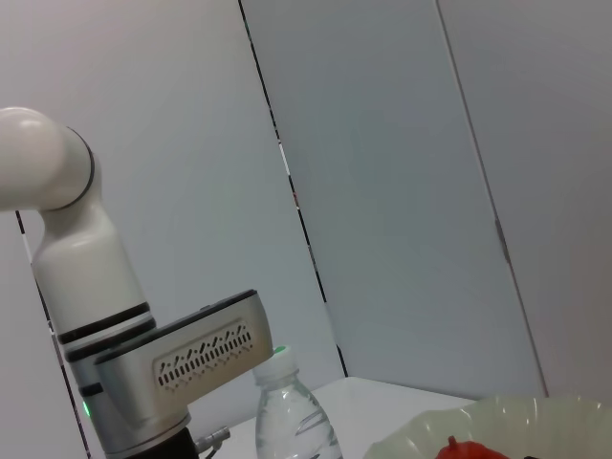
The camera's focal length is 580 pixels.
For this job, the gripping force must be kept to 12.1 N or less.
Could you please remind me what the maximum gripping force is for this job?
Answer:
The maximum gripping force is 12.1 N.
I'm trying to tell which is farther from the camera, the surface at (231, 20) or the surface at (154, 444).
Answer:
The surface at (231, 20).
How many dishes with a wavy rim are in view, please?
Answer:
One dish
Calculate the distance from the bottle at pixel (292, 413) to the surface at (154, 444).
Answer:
12 cm.
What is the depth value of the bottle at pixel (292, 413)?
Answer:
41 cm.
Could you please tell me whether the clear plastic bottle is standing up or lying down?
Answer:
Standing upright
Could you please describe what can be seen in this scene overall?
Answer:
A white and silver robot arm is on the left, near a clear plastic bottle. At the lower right is a pale green dish with a wavy rim and something red in it. Plain light grey panels fill the background.
